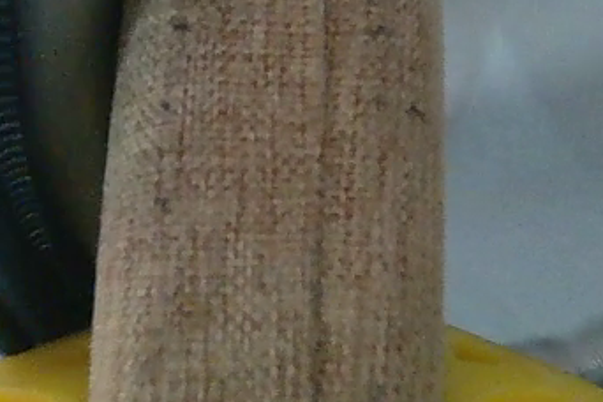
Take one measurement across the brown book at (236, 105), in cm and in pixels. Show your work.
True size ≈ 2.8 cm
Edge pixels: (113, 105), (439, 105)
Size in the image = 439 − 113 = 326 px
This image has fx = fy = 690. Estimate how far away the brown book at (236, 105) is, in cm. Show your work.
Depth = focal length × true size ÷ size in the image = 690 × 2.8 ÷ 326 = 5.9 cm
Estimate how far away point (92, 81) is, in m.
0.064
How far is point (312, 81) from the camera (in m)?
0.057
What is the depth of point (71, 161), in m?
0.068
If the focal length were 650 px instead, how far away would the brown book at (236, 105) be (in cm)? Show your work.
Depth = focal length × true size ÷ size in the image = 650 × 2.8 ÷ 326 = 5.6 cm
